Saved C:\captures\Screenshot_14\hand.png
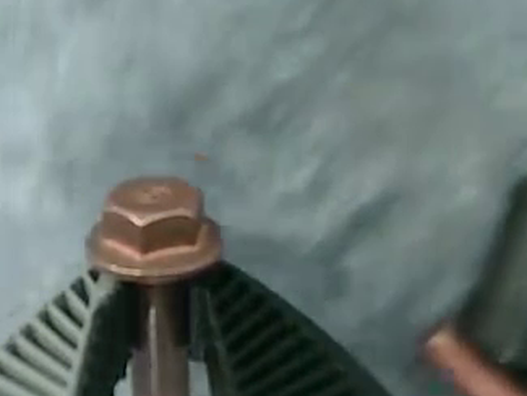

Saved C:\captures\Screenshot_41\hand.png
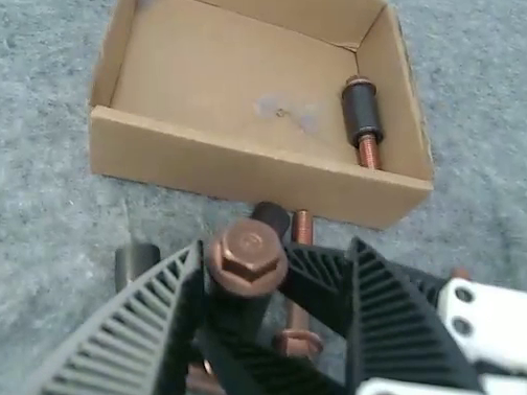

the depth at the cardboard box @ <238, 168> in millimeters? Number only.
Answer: 200
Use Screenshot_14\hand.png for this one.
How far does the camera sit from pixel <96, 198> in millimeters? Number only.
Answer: 125
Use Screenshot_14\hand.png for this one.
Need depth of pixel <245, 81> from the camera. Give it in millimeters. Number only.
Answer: 122
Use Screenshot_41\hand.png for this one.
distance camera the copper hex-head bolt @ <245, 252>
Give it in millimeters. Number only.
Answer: 119
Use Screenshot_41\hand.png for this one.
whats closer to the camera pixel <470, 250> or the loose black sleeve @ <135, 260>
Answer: loose black sleeve @ <135, 260>
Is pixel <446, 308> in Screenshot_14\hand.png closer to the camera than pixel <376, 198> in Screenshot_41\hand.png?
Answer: Yes.
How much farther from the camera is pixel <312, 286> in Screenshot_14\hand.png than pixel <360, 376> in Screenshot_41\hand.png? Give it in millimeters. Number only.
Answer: 50
